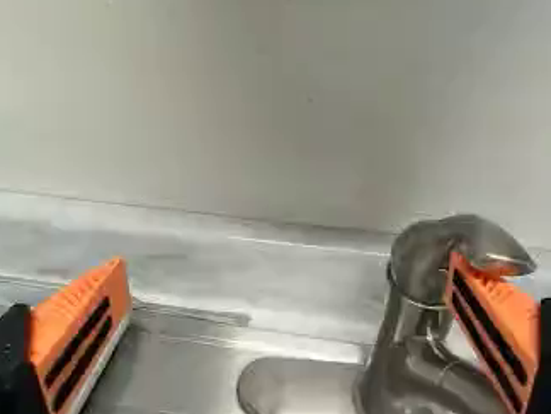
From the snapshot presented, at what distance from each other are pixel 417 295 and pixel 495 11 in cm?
18.2

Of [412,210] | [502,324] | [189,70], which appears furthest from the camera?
[412,210]

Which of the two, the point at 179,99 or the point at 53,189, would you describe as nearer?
the point at 179,99

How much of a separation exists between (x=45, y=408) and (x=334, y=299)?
11.82 inches

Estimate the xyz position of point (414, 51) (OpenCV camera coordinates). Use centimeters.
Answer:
(9.4, -10.6, 26.5)

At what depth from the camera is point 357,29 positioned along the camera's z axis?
263 mm

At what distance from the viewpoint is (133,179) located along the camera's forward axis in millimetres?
385

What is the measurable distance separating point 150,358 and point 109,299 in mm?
246

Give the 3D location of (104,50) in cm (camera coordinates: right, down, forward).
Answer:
(-13.2, -12.1, 30.5)

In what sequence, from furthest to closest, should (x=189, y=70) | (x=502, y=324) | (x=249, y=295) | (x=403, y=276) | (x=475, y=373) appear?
(x=249, y=295), (x=189, y=70), (x=403, y=276), (x=475, y=373), (x=502, y=324)

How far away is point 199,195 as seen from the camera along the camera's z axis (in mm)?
383

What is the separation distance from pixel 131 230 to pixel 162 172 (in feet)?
0.223

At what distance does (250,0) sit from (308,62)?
0.057 metres

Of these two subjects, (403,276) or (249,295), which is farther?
(249,295)

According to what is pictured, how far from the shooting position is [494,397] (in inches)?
7.03

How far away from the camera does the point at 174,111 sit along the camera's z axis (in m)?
0.329

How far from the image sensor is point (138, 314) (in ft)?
1.385

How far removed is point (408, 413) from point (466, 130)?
0.211 meters

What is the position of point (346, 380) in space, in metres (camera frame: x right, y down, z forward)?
(0.060, 0.147, 0.357)

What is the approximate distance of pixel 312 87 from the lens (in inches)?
11.61

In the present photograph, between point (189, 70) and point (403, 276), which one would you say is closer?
point (403, 276)

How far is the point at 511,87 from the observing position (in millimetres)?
269

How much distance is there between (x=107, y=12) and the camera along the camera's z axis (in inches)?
11.23
